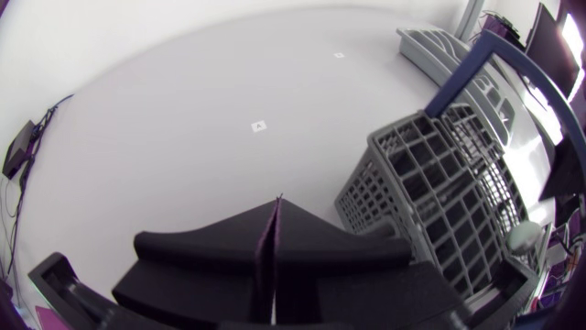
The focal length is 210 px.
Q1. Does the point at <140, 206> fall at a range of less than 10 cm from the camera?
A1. no

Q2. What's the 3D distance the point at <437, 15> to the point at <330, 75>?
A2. 103.3 cm

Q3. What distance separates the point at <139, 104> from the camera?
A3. 30.5 cm

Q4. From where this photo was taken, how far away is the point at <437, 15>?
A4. 71.6 cm

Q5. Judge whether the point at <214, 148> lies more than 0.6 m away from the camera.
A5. no

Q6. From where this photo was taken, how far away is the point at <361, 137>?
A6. 26.9 cm

